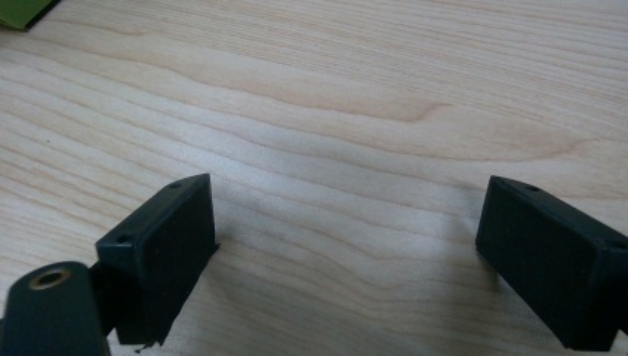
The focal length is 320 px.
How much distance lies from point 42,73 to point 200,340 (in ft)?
0.425

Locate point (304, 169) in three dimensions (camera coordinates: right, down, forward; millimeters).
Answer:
(-3, -3, 112)

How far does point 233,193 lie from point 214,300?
3.4 cm

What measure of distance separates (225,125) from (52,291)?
0.079 metres

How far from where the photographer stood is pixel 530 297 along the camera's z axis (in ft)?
0.235

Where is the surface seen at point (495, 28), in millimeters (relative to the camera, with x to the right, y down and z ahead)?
(82, -67, 144)

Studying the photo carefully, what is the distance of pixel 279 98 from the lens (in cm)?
12.7

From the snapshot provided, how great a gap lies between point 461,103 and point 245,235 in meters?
0.095

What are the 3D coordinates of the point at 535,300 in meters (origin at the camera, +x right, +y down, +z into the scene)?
(0.049, 0.027, 0.071)

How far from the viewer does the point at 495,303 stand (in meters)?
0.092

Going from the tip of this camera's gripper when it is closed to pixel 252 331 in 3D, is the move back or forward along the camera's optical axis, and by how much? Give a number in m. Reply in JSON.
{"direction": "back", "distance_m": 0.023}

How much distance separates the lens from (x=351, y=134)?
0.389ft

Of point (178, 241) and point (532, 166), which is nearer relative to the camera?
point (178, 241)

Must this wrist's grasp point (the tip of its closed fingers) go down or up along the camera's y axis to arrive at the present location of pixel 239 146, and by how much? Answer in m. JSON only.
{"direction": "up", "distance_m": 0.018}

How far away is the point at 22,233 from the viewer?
0.102m

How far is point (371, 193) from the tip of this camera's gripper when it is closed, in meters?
0.011

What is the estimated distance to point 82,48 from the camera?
0.141 meters

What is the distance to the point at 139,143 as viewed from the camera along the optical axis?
0.386 ft

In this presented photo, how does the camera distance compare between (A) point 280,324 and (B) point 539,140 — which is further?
(B) point 539,140

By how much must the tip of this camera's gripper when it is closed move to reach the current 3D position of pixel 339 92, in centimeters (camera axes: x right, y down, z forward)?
(0.2, -4.0, 1.5)

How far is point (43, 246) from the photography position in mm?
100

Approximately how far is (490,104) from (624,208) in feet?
0.178

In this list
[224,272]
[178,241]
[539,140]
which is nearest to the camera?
[178,241]

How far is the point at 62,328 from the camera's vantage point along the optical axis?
4.7cm

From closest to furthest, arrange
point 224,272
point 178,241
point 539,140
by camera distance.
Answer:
point 178,241 < point 224,272 < point 539,140

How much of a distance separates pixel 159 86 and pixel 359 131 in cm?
8.3

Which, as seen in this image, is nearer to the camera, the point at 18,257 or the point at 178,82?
the point at 18,257
